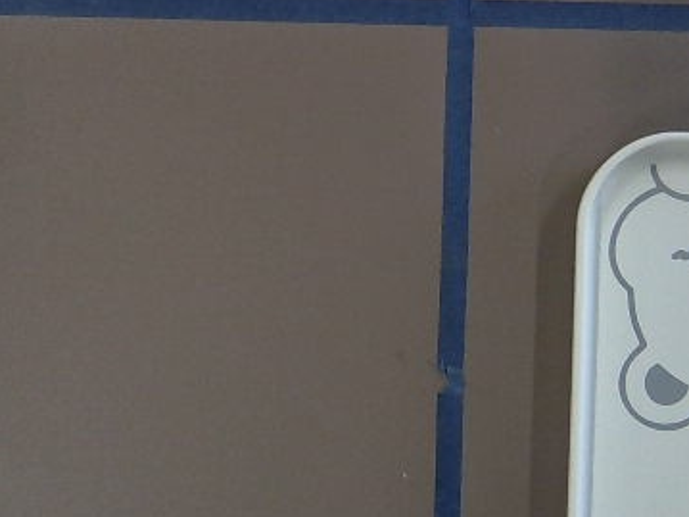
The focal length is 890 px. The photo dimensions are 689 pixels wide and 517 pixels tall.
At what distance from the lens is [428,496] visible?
1.115 feet

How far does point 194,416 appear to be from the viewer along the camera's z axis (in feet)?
1.104

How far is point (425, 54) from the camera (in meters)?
0.324

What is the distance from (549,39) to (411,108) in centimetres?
5.7

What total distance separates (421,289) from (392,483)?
0.074 metres

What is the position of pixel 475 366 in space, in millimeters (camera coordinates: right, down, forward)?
(49, 40, 335)

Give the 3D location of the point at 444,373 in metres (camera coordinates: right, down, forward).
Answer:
(0.037, 0.043, 0.336)

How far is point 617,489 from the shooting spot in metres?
0.337

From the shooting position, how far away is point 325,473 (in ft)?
1.112

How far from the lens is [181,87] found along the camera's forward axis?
32.5 centimetres

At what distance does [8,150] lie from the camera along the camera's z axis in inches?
12.87

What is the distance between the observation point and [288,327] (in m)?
0.334

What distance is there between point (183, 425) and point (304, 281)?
7.0 centimetres

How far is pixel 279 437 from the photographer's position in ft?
1.108

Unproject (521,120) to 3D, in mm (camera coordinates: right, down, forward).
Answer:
(65, -51, 327)

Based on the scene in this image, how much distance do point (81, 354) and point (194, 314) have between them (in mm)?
45

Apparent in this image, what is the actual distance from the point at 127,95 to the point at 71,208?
47 millimetres

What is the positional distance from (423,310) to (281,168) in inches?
2.94
